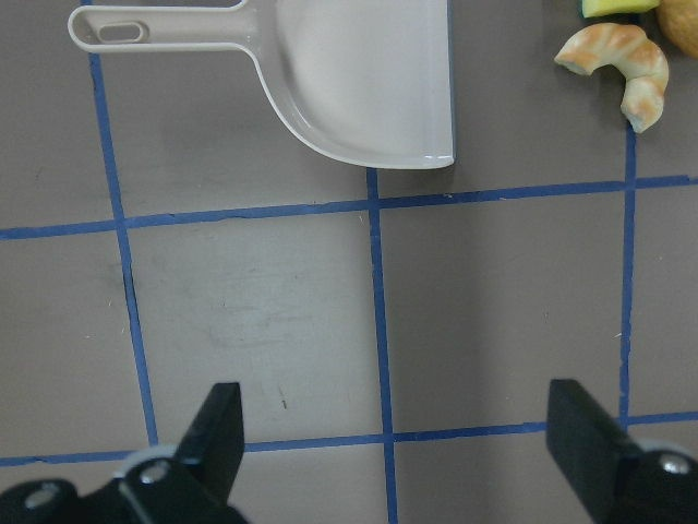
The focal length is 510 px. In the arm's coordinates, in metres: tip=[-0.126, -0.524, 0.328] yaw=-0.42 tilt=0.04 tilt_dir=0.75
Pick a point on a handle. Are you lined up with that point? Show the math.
Handle: pixel (100, 27)
Spot straight below the gripper: (373, 242)
Error right in the picture ~ -0.195 m
Error up in the picture ~ 0.170 m
Picture right, in the arm's axes = (cos(yaw), sin(yaw)) = (cos(-0.42), sin(-0.42)) = (0.913, -0.408)
Picture up, in the arm's axes = (-sin(yaw), cos(yaw)) = (0.408, 0.913)
Move = error right * picture right + error up * picture up = -0.195 * (0.913, -0.408) + 0.170 * (0.408, 0.913) = (-0.109, 0.235) m
Target = tip + move = (-0.126, -0.524) + (-0.109, 0.235) = (-0.235, -0.289) m
Length of the move = sqrt((-0.109)**2 + 0.235**2) = 0.259 m
Lined up (within 0.02 m)? 0.259 >= 0.02, so no
